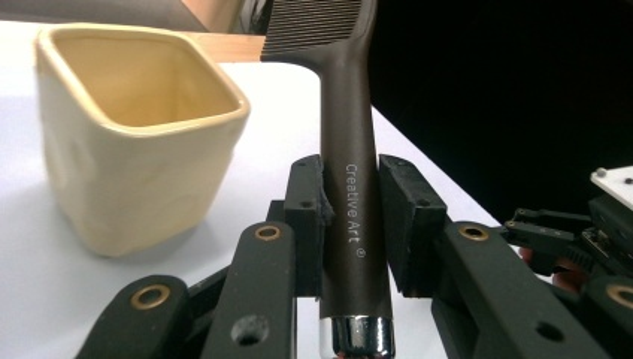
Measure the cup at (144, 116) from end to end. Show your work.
Real size ≈ 12.9 cm
Endpoints: (139, 27), (152, 244)
Size in pixels = √((152 − 139)² + (244 − 27)²) = 217 px
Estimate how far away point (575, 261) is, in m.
0.250
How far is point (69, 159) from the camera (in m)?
0.161
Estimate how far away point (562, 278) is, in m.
0.264
